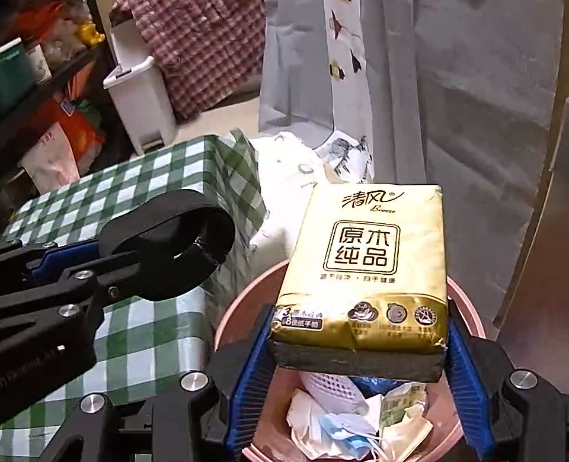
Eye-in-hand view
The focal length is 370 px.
Input: dist the spot at pixel [435, 401] to the tissue pack @ [367, 265]? Give it in inches.
Output: 15.2
Input: Is the spot at pixel [475, 151] less than 6.6 inches from the camera? Reply YES or NO.
Output: NO.
Input: the camera and the tissue pack @ [367, 265] less than 10 inches apart? Reply YES or NO.
Output: YES.
Input: What's the straight distance from the spot at pixel [410, 291] over to the spot at pixel [265, 122]? Give it in inches.
Output: 46.7
Input: From the camera's point of view, is the spot at pixel [435, 401] or the spot at pixel [523, 456] farther away?
Output: spot at pixel [435, 401]
Input: how far is the spot at pixel [532, 417] from the spot at pixel [523, 456] in real life
Give it in inches.
Output: 0.5
Input: From the camera's point of view, is the spot at pixel [265, 122] more than 80 inches away? Reply YES or NO.
Output: NO.
Input: Depth reading at the spot at pixel [410, 291]? Give it in inches.
Output: 4.0
